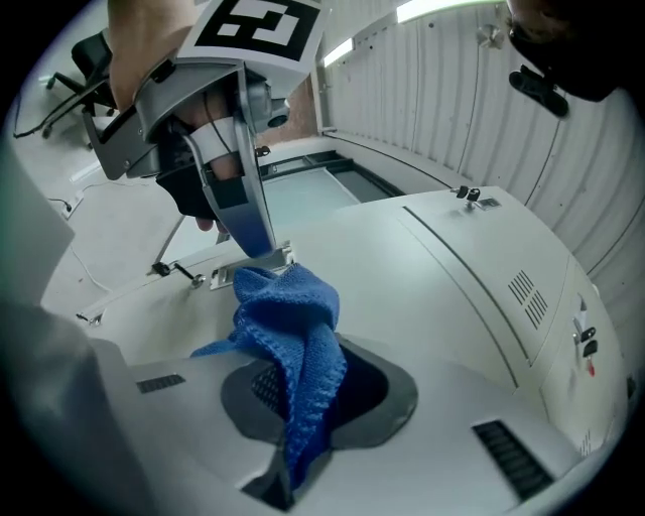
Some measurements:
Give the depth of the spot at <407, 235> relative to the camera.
176 mm
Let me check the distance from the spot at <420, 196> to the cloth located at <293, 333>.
292 mm
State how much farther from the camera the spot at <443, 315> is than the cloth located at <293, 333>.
27 mm
